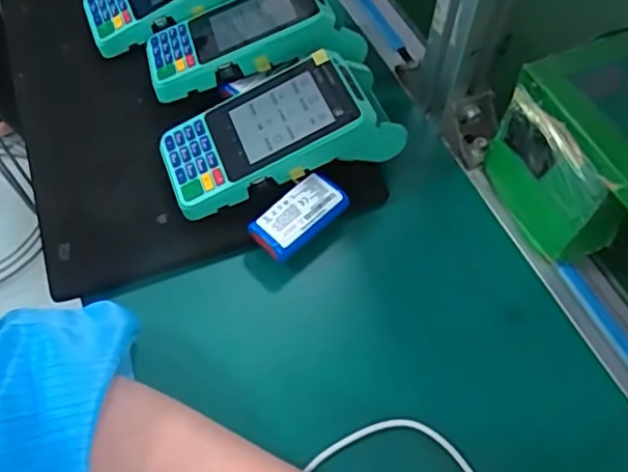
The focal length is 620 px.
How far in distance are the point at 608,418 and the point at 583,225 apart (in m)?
0.119

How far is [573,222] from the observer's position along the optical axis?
15.61 inches

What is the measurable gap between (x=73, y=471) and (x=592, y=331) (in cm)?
33.2

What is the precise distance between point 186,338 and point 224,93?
0.189m

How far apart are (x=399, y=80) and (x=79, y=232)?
0.923 ft

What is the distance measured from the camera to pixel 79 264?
42.3 cm

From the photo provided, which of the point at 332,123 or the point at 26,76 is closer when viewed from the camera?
the point at 332,123

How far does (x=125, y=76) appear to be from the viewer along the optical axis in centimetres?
50.3

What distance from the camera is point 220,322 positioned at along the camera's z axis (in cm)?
42.1

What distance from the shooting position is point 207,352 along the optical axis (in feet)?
1.346

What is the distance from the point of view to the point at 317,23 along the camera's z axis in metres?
0.458

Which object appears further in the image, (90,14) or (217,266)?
(90,14)

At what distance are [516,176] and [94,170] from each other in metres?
0.308

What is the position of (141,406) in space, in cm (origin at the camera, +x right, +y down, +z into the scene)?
(-9.2, 9.1, 32.9)

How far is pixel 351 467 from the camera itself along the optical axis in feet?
1.225

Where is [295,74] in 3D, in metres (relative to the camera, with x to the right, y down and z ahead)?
(-0.013, -0.116, 0.445)

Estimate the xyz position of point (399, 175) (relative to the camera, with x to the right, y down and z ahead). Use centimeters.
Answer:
(6.5, -4.6, 48.4)

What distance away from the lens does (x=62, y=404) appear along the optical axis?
0.991 ft

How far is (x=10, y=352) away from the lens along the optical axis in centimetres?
31.6

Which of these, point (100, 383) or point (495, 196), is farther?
point (495, 196)

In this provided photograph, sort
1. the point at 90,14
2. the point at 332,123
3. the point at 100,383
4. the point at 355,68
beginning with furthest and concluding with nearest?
the point at 90,14
the point at 355,68
the point at 332,123
the point at 100,383

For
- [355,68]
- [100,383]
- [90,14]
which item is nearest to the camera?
[100,383]

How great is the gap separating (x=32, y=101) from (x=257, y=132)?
0.197 metres
